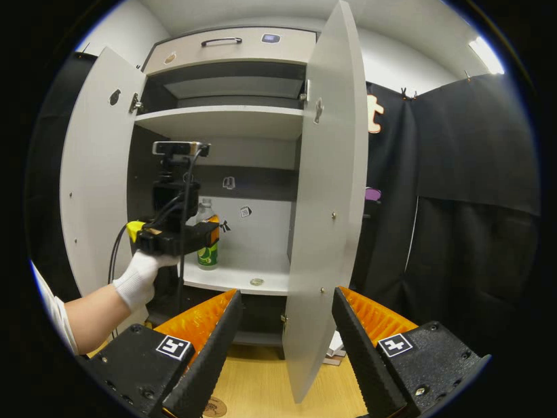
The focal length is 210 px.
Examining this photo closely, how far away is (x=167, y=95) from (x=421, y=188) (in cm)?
132.0

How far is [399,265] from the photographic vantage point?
1060 mm

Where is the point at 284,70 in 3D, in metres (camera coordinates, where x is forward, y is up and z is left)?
(0.438, 0.443, -0.015)

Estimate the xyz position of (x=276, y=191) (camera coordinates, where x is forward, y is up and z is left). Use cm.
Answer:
(71.4, 6.8, 0.7)

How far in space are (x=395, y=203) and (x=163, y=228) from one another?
3.641ft

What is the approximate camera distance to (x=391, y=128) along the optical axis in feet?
3.14

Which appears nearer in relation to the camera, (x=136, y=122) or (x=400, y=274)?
(x=136, y=122)

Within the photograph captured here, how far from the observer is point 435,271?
81.0 centimetres

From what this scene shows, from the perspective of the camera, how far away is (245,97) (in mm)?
650

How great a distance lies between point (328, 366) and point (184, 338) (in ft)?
2.12

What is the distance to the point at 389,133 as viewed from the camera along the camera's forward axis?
0.96 m

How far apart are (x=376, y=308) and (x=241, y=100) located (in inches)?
31.15

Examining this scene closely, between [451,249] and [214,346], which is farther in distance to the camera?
[451,249]

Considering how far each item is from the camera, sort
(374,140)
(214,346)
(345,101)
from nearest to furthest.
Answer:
(214,346) < (345,101) < (374,140)

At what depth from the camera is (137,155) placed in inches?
18.39

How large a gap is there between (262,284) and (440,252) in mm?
964

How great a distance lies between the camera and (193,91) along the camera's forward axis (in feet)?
1.89

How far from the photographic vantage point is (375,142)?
983mm

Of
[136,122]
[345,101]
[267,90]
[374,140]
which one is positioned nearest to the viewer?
[345,101]

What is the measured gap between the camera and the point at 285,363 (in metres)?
0.47

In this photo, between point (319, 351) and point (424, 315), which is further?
point (424, 315)

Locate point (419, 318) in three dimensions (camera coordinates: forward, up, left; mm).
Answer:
(827, -744, -873)

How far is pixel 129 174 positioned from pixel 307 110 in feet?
1.61
